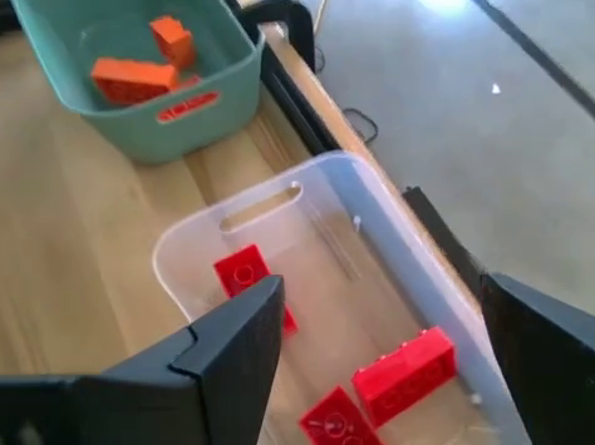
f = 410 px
What does the red block near <409, 371> measure lengthwise? [cm] Number only. 6
If I'm looking through this camera, how far away is the red block near <409, 371>? [cm] Number only. 24
Quick one: is the red block near <409, 371> under 2 cm wide? Return a boolean. False
